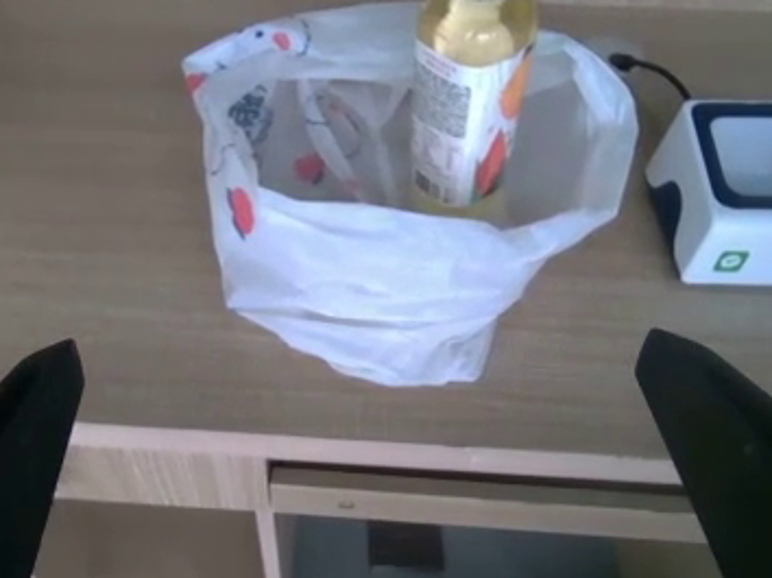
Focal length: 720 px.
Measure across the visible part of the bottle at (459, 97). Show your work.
Actual span ≈ 6.6 cm
Edge pixels: (412, 90), (520, 106)
Span in pixels = √((520 - 412)² + (106 - 90)²) = 109 px
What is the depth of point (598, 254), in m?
0.485
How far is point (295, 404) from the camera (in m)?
0.416
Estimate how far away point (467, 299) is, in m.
0.397
